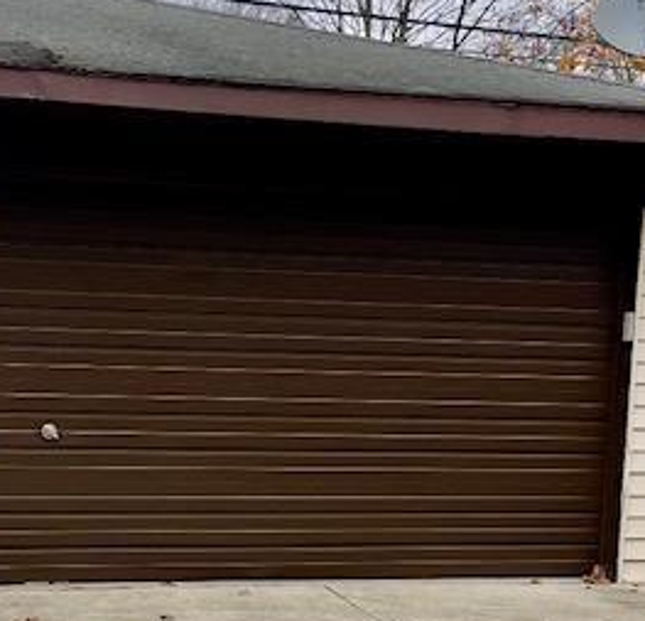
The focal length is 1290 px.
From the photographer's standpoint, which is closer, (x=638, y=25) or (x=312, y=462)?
(x=312, y=462)

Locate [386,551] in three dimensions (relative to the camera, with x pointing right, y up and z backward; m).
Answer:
(0.34, -1.32, -7.39)

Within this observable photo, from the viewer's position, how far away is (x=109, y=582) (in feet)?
22.5

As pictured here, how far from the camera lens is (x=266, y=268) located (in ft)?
22.9

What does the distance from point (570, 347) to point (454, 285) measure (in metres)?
0.78

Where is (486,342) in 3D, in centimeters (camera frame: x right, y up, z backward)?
(91, -17, -745)

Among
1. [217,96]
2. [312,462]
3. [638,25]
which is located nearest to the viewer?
[217,96]

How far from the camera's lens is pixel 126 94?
19.6 feet

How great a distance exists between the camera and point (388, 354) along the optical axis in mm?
7272

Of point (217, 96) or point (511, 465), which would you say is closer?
point (217, 96)

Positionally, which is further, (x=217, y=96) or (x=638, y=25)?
(x=638, y=25)

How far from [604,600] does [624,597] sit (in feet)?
0.54

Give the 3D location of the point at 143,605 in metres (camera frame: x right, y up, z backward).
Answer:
(-0.89, -1.44, -6.44)

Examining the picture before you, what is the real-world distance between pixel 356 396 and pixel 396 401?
232 mm

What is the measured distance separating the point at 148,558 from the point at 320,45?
326 cm

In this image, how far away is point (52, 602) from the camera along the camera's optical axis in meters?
6.39

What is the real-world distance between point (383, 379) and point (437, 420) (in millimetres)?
406

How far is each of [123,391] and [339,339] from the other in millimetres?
1229

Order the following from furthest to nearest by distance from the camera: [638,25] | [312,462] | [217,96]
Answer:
[638,25] > [312,462] > [217,96]

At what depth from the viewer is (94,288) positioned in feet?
21.9

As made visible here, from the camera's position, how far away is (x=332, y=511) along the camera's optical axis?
7252 mm

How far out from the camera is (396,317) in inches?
286

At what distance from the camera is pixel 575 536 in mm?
7753
